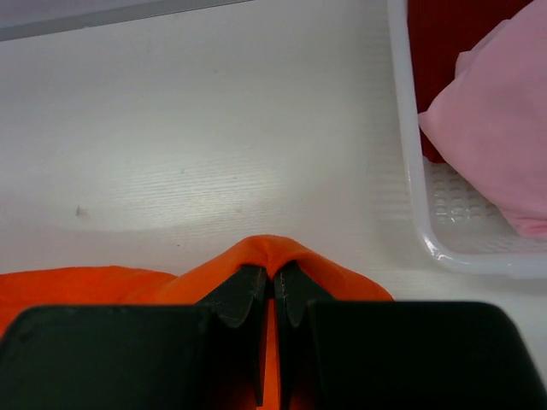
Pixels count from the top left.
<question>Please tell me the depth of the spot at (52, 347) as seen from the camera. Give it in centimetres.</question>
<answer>It's roughly 3.1 centimetres from the lens.</answer>
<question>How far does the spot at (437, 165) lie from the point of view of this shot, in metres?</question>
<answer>Depth: 0.347 metres.</answer>
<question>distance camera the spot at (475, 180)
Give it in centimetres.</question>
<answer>Close to 28.9 centimetres.</answer>
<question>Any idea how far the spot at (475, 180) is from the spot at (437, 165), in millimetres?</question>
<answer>Approximately 61 millimetres.</answer>
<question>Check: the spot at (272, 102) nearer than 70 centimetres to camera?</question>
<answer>Yes</answer>
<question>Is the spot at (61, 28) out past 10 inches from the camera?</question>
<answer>Yes</answer>
